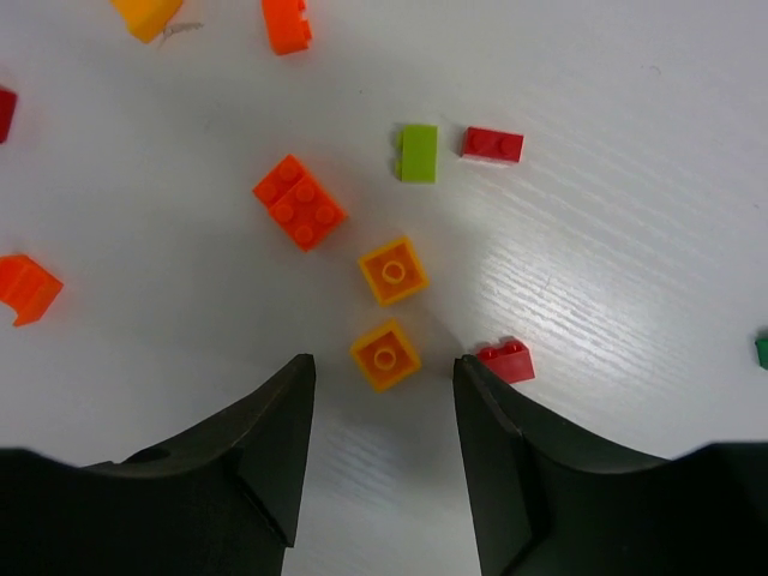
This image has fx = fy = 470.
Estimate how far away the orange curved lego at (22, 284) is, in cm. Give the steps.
True size ≈ 1.5 cm
Edges: (7, 304), (38, 264)
Size in the image = √((38 - 7)² + (304 - 264)²) = 51 px
Distance = focal length · true size / size in the image = 470 · 1.5 / 51 = 13.8 cm
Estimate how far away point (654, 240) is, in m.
0.144
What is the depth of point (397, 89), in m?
0.138
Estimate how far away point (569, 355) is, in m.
0.151
